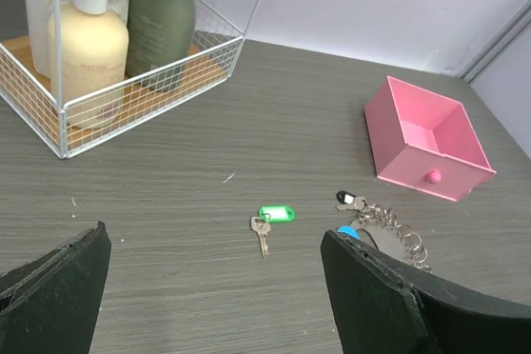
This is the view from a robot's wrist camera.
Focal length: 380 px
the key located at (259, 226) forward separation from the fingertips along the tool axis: 17.2 centimetres
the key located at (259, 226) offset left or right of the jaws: right 4.2 centimetres
